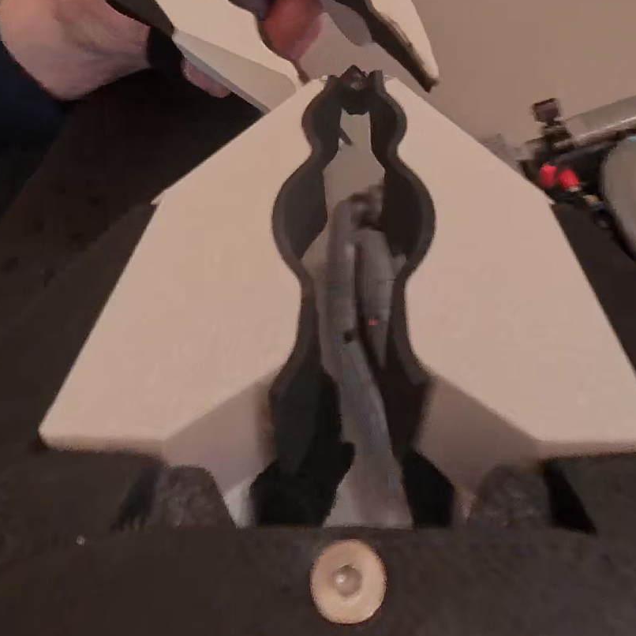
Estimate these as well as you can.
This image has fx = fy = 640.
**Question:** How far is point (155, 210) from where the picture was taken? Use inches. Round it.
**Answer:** 4 inches or so.

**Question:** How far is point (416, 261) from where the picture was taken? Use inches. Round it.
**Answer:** 4 inches or so.

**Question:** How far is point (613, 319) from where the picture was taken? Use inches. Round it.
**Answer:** 3 inches or so.

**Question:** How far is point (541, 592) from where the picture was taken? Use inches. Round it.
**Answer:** 2 inches or so.

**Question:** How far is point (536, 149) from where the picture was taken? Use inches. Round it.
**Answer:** 10 inches or so.

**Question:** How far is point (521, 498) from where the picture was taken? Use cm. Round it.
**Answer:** I'd say 6 centimetres.

